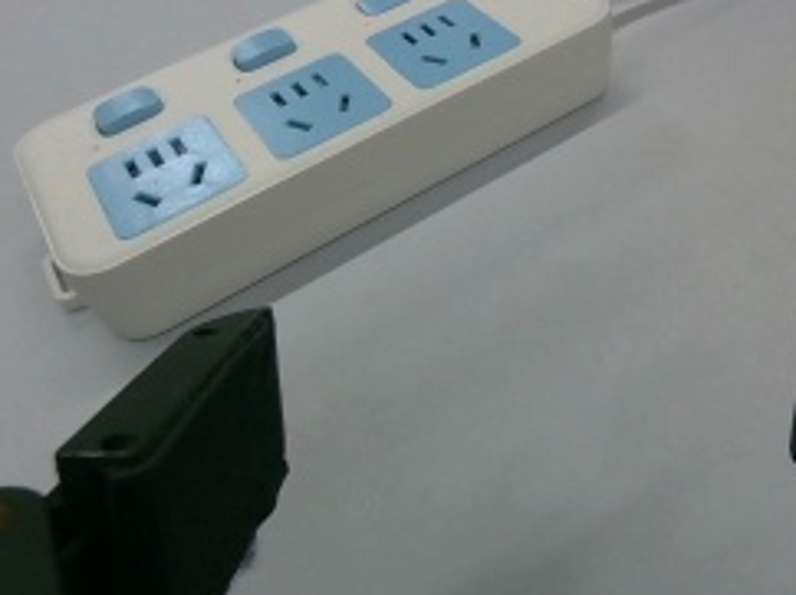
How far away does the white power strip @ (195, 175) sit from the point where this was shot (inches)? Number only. 7.0
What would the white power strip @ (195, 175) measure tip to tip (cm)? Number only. 16.5
